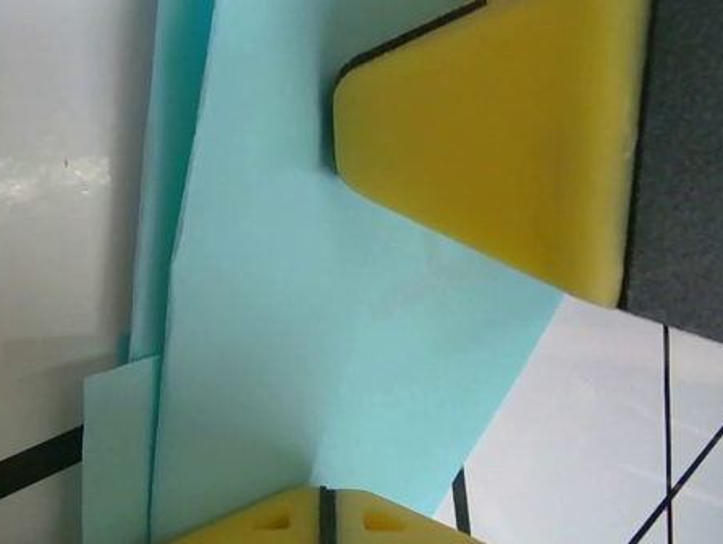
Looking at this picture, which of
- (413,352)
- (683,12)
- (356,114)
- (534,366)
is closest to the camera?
(683,12)

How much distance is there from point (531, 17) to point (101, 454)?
6.6cm

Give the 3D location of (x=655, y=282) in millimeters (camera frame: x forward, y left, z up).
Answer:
(68, -30, -1)

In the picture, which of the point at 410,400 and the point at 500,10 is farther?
the point at 410,400

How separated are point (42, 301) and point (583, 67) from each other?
0.196ft

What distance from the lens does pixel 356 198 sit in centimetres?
9.5

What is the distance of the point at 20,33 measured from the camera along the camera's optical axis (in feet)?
0.20

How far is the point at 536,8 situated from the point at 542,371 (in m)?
0.09

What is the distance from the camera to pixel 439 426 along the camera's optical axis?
0.12 metres

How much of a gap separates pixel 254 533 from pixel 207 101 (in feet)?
0.17

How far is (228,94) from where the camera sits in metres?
0.08

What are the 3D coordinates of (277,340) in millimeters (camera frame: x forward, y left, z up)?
(88, 12, -9)

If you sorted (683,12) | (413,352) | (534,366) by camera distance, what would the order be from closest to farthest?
(683,12) < (413,352) < (534,366)

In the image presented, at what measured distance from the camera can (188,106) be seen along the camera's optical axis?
74mm

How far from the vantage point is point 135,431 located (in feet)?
0.24

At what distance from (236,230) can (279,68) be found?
0.02m

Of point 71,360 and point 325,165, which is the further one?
point 325,165

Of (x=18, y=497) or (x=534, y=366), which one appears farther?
(x=534, y=366)

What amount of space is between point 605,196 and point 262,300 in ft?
0.14

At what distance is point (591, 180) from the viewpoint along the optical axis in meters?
0.07

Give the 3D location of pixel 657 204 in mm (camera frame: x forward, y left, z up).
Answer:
(66, -29, 7)

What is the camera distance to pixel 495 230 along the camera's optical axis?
0.07 m

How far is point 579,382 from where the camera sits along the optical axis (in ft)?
0.51
